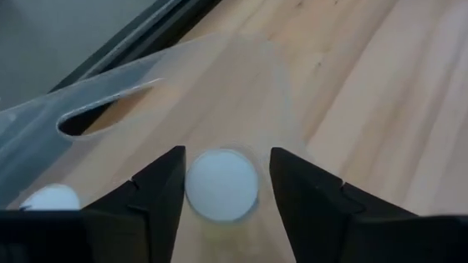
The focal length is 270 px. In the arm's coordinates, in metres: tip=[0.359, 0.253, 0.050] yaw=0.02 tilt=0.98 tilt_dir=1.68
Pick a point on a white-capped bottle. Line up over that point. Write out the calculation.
White-capped bottle: pixel (223, 187)
Going straight down, the gripper lands at: (233, 162)
Error right in the image ≈ -0.003 m
Error up in the image ≈ -0.014 m
Image right, in the arm's axes = (cos(yaw), sin(yaw)) = (cos(0.02), sin(0.02)) = (1.000, 0.020)
Image up, in the arm's axes = (-sin(yaw), cos(yaw)) = (-0.020, 1.000)
Move = error right · image right + error up · image up = -0.003 · (1.000, 0.020) + (-0.014) · (-0.020, 1.000) = (-0.003, -0.014) m
Target = tip + move = (0.359, 0.253) + (-0.003, -0.014) = (0.356, 0.239) m
Length of the move = √((-0.003)² + (-0.014)²) = 0.014 m
Lined up before the move (within 0.02 m)? 0.014 < 0.02, so yes
